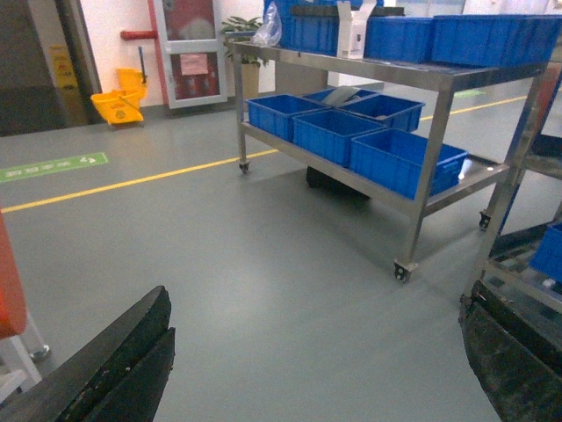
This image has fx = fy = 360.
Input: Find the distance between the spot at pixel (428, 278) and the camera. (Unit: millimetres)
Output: 1653 millimetres.
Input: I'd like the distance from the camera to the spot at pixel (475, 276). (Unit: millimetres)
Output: 1382 millimetres.
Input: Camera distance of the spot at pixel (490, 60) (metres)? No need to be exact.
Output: 1.35 metres.
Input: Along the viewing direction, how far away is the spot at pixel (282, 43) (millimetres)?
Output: 2030 millimetres.
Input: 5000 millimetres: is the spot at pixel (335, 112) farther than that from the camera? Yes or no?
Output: No.
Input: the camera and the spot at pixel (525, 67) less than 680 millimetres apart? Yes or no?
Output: No.
